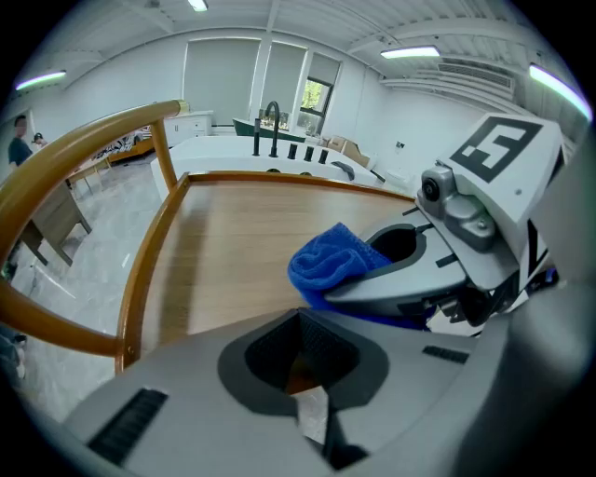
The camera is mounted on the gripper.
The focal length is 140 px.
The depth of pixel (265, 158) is 690 mm.
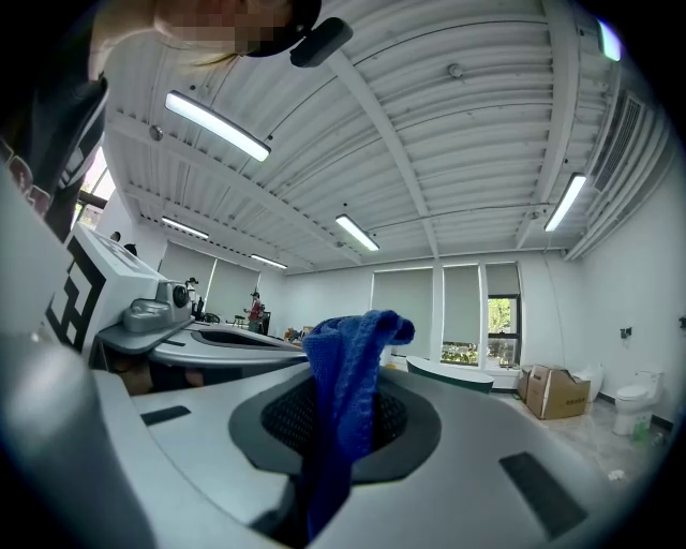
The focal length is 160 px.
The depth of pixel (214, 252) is 4351 mm.
